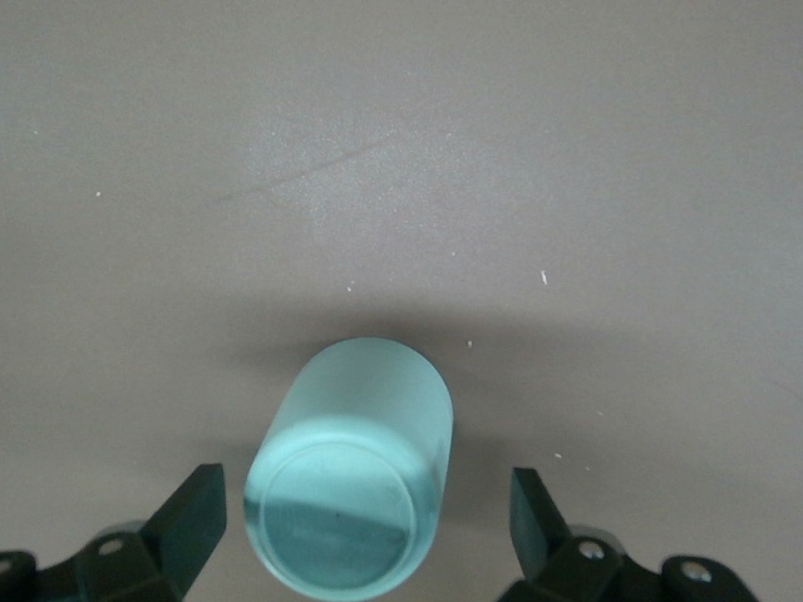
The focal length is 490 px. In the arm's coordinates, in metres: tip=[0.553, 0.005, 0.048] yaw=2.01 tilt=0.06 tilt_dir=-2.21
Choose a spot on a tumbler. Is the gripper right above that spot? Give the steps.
Tumbler: at (350, 470)
Going straight down, the gripper lands at: (372, 479)
Error right in the image ≈ -0.004 m
Error up in the image ≈ 0.016 m
Image right, in the arm's axes = (cos(yaw), sin(yaw)) = (cos(2.01), sin(2.01)) = (-0.425, 0.905)
Image up, in the arm's axes = (-sin(yaw), cos(yaw)) = (-0.905, -0.425)
Move = error right × image right + error up × image up = -0.004 × (-0.425, 0.905) + 0.016 × (-0.905, -0.425) = (-0.013, -0.010) m
Target = tip + move = (0.553, 0.005) + (-0.013, -0.010) = (0.540, -0.005) m
Distance to move = √((-0.013)² + (-0.010)²) = 0.016 m
Lined up (within 0.02 m)? 0.016 < 0.02, so yes
